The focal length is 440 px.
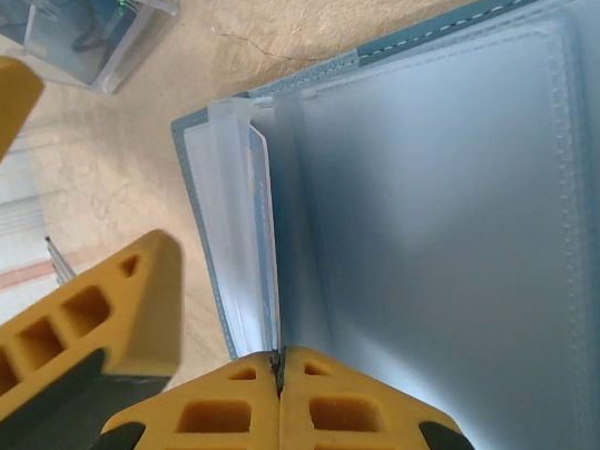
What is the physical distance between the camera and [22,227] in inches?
26.08

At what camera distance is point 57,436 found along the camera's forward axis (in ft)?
0.320

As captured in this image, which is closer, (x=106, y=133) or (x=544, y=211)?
(x=544, y=211)

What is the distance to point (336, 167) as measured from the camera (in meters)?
0.102

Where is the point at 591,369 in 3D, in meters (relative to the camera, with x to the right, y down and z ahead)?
(0.046, 0.023, 0.072)

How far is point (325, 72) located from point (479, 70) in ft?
0.127

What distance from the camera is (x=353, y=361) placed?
0.119m

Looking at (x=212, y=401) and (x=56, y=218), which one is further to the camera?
(x=56, y=218)

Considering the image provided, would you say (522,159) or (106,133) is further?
(106,133)

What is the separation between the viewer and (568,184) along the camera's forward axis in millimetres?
65

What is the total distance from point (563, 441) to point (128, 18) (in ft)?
0.582

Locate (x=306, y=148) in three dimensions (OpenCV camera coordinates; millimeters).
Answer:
(2, -19, 108)

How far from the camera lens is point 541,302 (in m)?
0.074

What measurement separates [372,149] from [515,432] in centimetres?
6.2

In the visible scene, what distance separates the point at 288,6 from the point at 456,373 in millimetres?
93

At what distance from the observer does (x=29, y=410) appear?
0.090 metres

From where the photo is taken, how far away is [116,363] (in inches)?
3.85
